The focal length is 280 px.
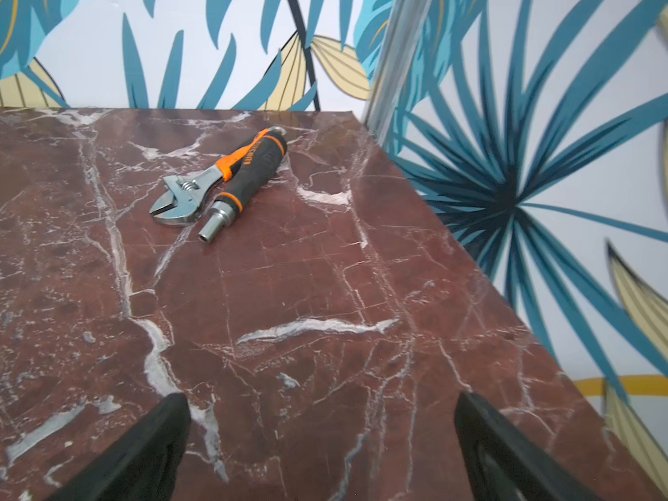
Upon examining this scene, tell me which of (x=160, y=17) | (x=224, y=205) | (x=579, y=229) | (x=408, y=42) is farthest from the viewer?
(x=408, y=42)

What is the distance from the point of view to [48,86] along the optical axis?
303 mm

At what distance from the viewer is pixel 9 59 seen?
0.909 ft

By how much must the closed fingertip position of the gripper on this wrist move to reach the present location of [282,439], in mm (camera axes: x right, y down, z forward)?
(-28, 59, 78)

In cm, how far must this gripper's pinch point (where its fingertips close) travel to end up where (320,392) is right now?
10.8

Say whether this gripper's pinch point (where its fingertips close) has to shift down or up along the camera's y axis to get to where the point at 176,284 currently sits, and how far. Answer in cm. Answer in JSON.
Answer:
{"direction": "up", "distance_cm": 2.4}

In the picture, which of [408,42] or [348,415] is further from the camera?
[408,42]

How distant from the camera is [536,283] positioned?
12.37 inches

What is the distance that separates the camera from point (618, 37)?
0.749 feet

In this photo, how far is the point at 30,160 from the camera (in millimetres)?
259

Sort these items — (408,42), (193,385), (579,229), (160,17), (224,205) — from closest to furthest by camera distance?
(193,385) → (224,205) → (579,229) → (160,17) → (408,42)

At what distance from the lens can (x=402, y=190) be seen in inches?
14.57

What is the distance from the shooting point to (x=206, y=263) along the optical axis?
23.6 cm

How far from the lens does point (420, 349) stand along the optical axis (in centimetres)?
23.5

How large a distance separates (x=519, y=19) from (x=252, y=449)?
419mm

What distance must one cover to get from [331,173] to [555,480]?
33.0 centimetres

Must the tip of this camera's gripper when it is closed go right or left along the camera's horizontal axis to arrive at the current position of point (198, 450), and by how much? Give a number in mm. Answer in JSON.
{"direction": "left", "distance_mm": 74}

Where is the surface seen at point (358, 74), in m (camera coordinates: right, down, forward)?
(0.037, -0.263, 0.450)

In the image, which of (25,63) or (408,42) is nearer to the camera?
(25,63)

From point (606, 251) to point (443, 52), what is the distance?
285 mm

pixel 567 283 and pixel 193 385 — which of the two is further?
pixel 567 283

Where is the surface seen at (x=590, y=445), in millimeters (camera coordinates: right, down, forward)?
(188, 133, 218)

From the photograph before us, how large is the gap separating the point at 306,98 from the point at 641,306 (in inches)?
17.51

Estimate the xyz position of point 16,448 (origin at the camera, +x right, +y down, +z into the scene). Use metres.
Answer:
(-0.167, 0.097, 0.141)

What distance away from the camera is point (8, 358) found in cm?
16.2

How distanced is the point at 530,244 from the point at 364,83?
334 mm

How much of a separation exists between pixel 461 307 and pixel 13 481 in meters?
0.317
